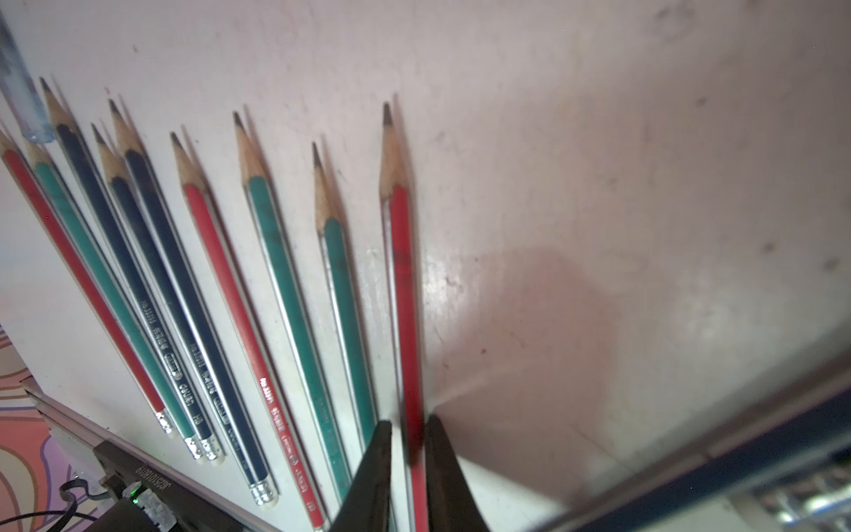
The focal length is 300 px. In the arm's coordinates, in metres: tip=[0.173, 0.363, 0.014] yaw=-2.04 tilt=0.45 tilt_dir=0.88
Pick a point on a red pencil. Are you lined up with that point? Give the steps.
Red pencil: at (394, 180)
Where the gripper would land: (413, 435)
Offset right in the picture: about -0.007 m
Offset up in the picture: about 0.073 m
Picture right, in the arm's axes = (cos(yaw), sin(yaw)) = (cos(-2.04), sin(-2.04)) = (-0.452, -0.892)
Picture up, in the arm's axes = (-sin(yaw), cos(yaw)) = (0.892, -0.452)
Move = offset right * picture right + offset up * picture up = -0.007 * (-0.452, -0.892) + 0.073 * (0.892, -0.452) = (0.068, -0.027) m
New position = tip + move = (0.173, 0.363) + (0.068, -0.027) = (0.241, 0.336) m
Distance to move = sqrt(0.068^2 + (-0.027)^2) = 0.073 m
Lined up (within 0.02 m)? 0.073 >= 0.02, so no
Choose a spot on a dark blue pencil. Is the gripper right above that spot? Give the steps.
Dark blue pencil: at (232, 412)
Where the gripper would land: (413, 435)
Offset right in the picture: about -0.095 m
Offset up in the picture: about -0.032 m, ignoring height (the point only appears above the landing spot because of the viewpoint)
Picture right, in the arm's axes = (cos(yaw), sin(yaw)) = (cos(-2.04), sin(-2.04)) = (-0.452, -0.892)
Picture up, in the arm's axes = (-sin(yaw), cos(yaw)) = (0.892, -0.452)
Move = offset right * picture right + offset up * picture up = -0.095 * (-0.452, -0.892) + (-0.032) * (0.892, -0.452) = (0.014, 0.099) m
New position = tip + move = (0.173, 0.363) + (0.014, 0.099) = (0.187, 0.462) m
Distance to move = sqrt(0.014^2 + 0.099^2) = 0.100 m
Lined up (within 0.02 m)? 0.100 >= 0.02, so no
